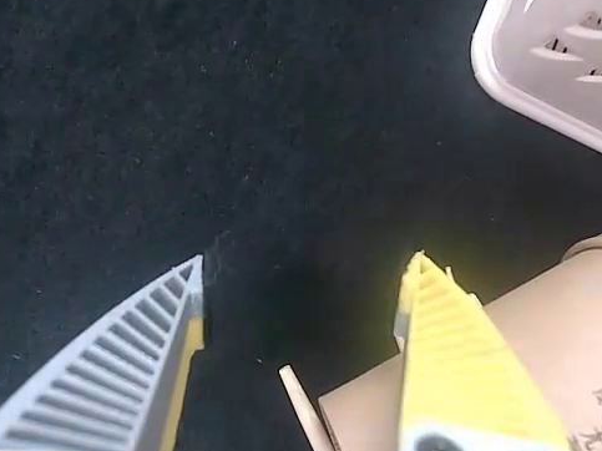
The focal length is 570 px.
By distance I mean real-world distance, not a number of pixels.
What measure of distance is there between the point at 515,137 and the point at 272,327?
102 millimetres

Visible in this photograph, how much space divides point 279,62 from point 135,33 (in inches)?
1.84

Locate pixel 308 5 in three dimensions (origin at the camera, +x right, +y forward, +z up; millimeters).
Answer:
(3, 185, 73)

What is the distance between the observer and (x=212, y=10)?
178mm

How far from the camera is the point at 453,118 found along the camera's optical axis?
190 mm

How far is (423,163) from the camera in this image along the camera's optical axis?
0.187 m

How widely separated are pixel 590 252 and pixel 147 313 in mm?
101

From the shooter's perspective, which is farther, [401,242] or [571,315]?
[401,242]

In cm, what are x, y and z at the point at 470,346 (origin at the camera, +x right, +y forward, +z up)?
(3.0, 10.4, -2.1)

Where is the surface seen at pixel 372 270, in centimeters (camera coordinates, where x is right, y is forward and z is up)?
(2.2, 18.1, -1.4)

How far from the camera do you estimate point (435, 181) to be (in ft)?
0.614

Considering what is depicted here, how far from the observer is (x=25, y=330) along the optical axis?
161 mm

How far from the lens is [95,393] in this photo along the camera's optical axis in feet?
0.286

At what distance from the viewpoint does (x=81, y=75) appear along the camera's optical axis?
6.66 inches

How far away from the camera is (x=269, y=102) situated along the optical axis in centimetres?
18.0

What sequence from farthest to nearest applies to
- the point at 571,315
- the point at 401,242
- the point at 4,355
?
the point at 401,242 → the point at 4,355 → the point at 571,315

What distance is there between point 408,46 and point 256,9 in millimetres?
52

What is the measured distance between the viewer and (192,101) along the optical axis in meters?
0.175

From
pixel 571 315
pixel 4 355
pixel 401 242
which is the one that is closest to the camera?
pixel 571 315

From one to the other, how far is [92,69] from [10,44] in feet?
0.083

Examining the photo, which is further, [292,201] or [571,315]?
[292,201]

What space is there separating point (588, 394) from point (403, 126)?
0.328 feet

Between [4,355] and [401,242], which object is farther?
[401,242]
